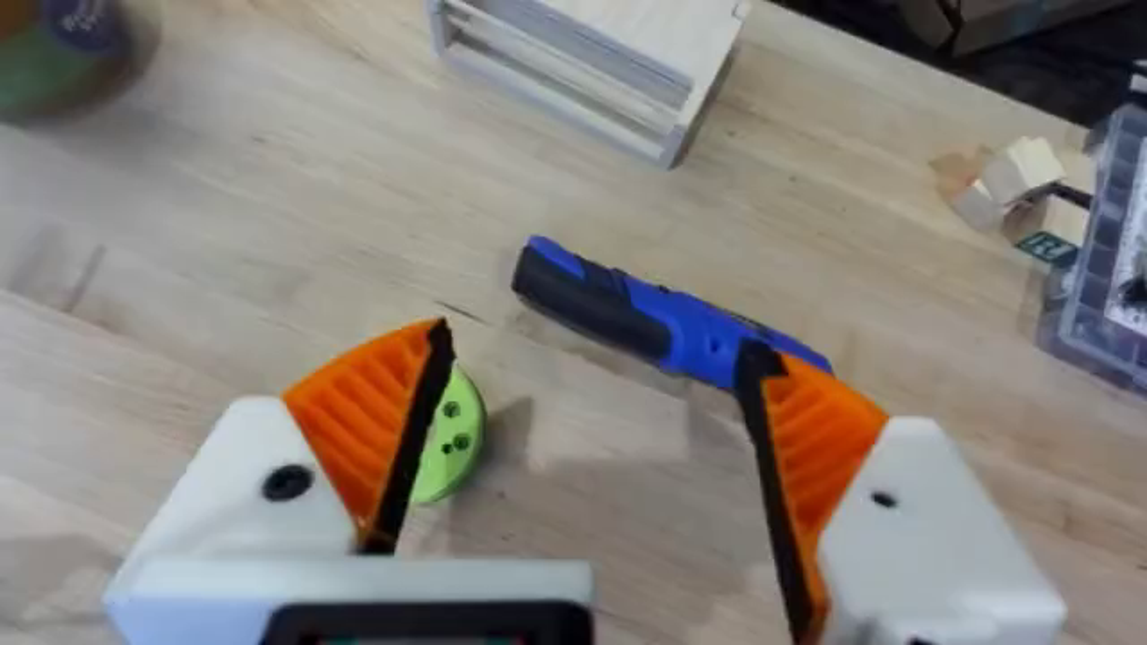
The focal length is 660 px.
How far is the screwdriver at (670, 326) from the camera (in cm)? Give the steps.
Real size ≈ 4.7 cm
Edge pixels: (654, 365), (685, 292)
Size in the image = √((685 - 654)² + (365 - 292)²) = 79 px
Depth = focal length · real size / size in the image = 660 · 4.7 / 79 = 39.3 cm
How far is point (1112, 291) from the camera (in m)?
0.42
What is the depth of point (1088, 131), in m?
0.49
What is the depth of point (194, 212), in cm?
41.0
